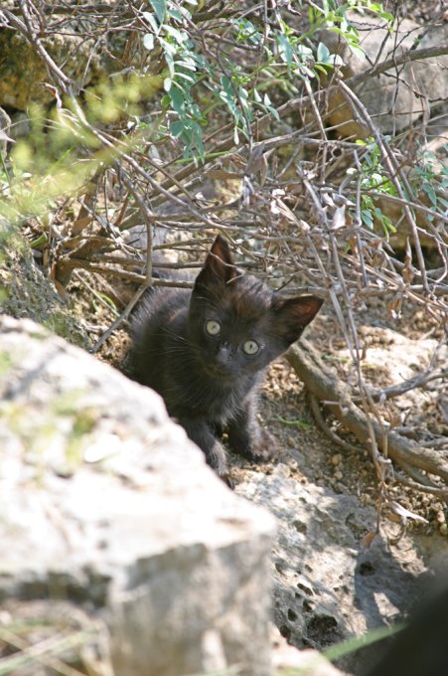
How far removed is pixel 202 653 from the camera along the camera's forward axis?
1.59 metres

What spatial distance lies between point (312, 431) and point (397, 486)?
0.61 meters

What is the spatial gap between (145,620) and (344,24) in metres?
2.36

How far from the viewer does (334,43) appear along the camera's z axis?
5492 millimetres

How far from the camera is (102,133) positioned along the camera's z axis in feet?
10.3

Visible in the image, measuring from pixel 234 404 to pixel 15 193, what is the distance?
1743 mm

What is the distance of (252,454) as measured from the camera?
14.2ft

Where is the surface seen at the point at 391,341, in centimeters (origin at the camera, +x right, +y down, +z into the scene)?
(113, 2, 515)

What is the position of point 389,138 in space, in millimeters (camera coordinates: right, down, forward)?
(776, -932, 3566)

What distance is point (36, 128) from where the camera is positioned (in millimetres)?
3895

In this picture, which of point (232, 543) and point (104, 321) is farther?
point (104, 321)

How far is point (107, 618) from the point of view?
4.84ft

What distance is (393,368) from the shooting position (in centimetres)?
485

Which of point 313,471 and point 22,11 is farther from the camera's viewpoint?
point 313,471

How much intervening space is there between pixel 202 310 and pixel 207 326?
89 mm

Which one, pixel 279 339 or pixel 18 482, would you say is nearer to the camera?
pixel 18 482

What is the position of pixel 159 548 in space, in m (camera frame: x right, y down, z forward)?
(-0.13, 0.42, 1.51)

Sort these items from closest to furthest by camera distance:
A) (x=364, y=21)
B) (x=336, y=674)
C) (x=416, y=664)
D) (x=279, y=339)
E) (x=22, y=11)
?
(x=416, y=664) < (x=336, y=674) < (x=22, y=11) < (x=279, y=339) < (x=364, y=21)

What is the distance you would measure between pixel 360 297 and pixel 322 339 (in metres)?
2.05

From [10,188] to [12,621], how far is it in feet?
6.83

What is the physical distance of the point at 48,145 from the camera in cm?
442

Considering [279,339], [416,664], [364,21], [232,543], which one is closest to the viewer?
[416,664]

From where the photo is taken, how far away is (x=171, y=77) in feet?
8.79
